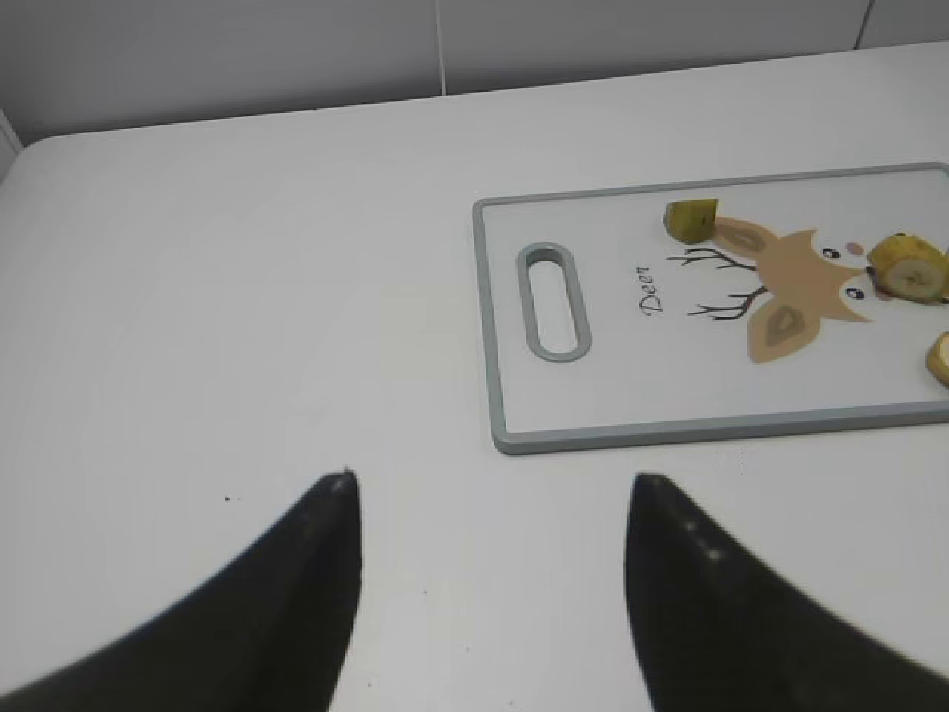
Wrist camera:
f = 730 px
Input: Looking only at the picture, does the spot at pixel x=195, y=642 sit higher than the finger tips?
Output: no
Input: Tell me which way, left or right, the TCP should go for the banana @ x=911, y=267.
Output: right
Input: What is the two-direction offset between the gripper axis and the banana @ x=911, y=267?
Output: right by 0.262 m; down by 0.047 m
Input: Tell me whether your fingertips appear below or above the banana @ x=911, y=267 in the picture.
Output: below
